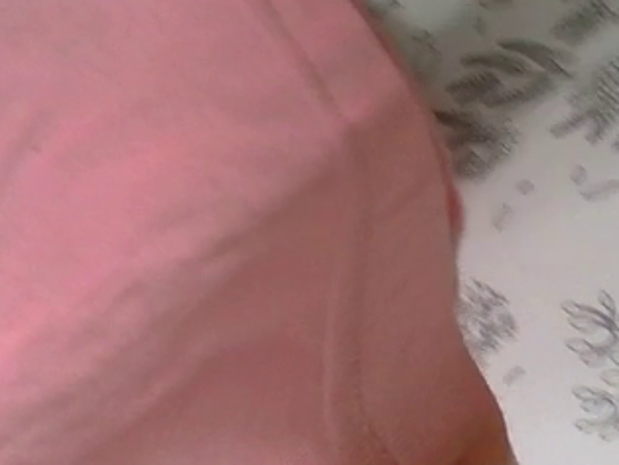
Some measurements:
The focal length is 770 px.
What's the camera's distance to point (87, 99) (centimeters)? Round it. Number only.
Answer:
22
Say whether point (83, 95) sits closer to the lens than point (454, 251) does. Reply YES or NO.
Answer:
NO
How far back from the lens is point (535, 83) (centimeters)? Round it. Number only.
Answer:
17
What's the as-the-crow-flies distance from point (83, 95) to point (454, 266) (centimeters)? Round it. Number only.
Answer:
11
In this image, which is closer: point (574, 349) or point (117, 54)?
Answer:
point (574, 349)
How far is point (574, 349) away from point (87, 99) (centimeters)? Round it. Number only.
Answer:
14
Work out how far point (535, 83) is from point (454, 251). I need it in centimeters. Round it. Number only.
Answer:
4
